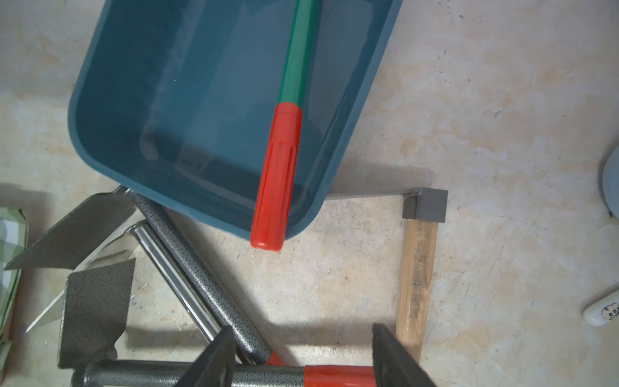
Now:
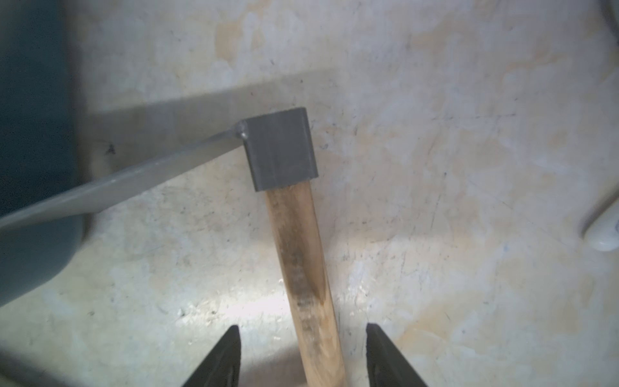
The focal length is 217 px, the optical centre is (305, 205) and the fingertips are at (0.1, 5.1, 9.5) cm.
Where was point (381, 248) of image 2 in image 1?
[457, 276]
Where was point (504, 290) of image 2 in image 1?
[527, 331]
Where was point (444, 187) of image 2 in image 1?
[500, 254]
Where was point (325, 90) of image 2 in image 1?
[448, 183]
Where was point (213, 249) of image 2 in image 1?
[361, 241]
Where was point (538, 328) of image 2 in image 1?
[547, 368]
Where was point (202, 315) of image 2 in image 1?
[340, 277]
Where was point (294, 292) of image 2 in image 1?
[414, 276]
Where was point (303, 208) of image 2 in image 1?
[432, 235]
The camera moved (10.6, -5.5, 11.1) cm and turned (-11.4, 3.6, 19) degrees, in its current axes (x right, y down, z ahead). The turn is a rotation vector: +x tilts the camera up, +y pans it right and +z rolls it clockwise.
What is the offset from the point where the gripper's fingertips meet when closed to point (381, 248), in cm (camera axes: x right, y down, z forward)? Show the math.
Match in image 1: (457, 276)
Lens distortion: small
With the camera's turn undone = (457, 276) rotated by (11.4, -3.6, -19) degrees = (442, 182)
Parallax in y = 182 - 248 = -66 px
Pixels from centre = 182 - 205 = -23 px
Depth = (focal length * move down - pixels from centre * move ahead) / parallax = (217 * (-5.5) - (-23) * 11.1) / (-66) = (-1193.5 - (-255.3)) / (-66) = -938.2 / (-66) = 14.2 cm
Right of the camera ≈ 5.0 cm
Down from the camera ≈ 2.6 cm
Offset = (right, down, depth) - fingertips = (5.0, 2.6, 14.2) - (0.1, 5.1, 9.5) = (4.9, -2.5, 4.7) cm
Between the fingers? no
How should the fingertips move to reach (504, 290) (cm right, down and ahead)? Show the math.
Match in image 1: (527, 331)
Lens distortion: small
With the camera's turn undone = (527, 331) rotated by (11.4, -3.6, -19) degrees = (508, 208)
Parallax in y = 208 - 290 = -82 px
Pixels from centre = 208 - 205 = 3 px
Depth = (focal length * move down - pixels from centre * move ahead) / parallax = (217 * (-5.5) - 3 * 11.1) / (-82) = (-1193.5 - 33.3) / (-82) = -1226.8 / (-82) = 15.0 cm
Right of the camera ≈ 13.8 cm
Down from the camera ≈ 5.4 cm
Offset = (right, down, depth) - fingertips = (13.8, 5.4, 15.0) - (0.1, 5.1, 9.5) = (13.7, 0.3, 5.5) cm
Between the fingers? no
